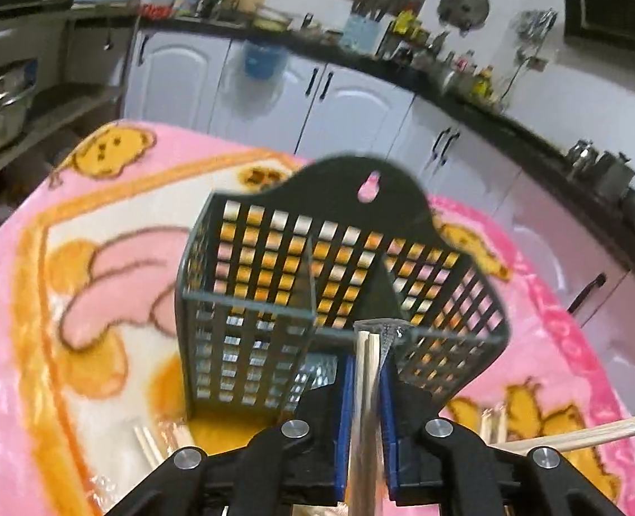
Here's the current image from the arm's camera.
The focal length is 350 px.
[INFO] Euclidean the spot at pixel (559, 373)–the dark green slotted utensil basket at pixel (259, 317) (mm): 383
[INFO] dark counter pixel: (556, 176)
